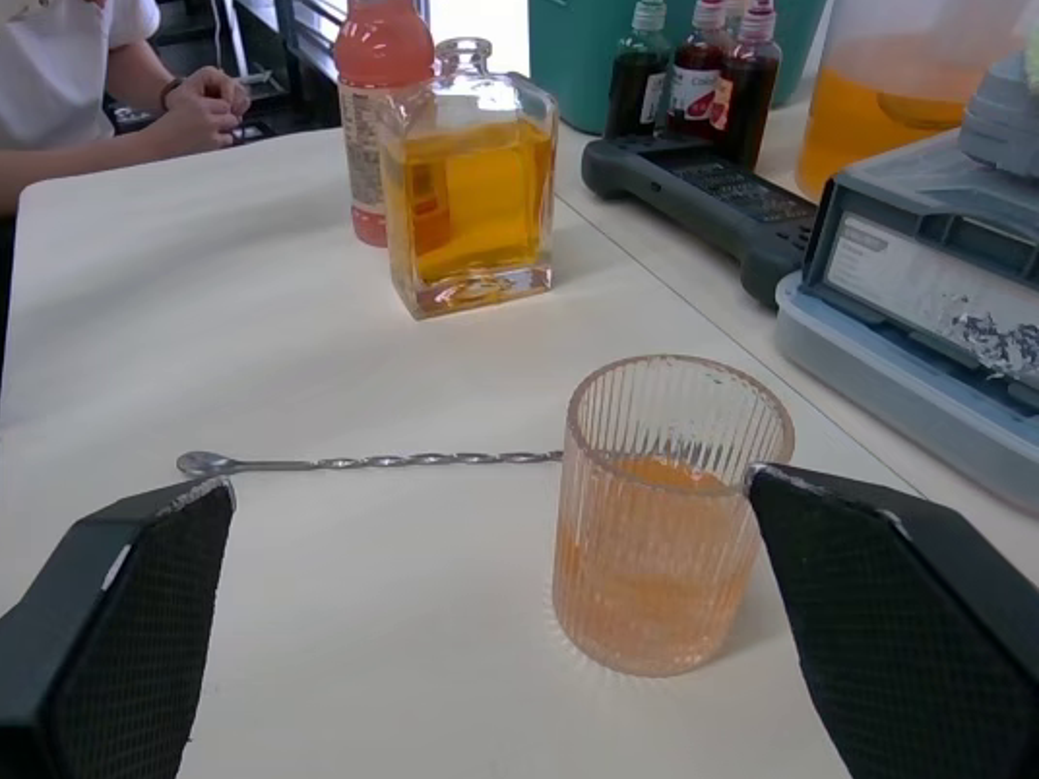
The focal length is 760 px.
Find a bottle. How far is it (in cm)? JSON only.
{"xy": [644, 53], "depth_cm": 53.4}
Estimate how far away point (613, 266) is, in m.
0.485
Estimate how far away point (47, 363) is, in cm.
42.1
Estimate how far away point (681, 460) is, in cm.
26.7
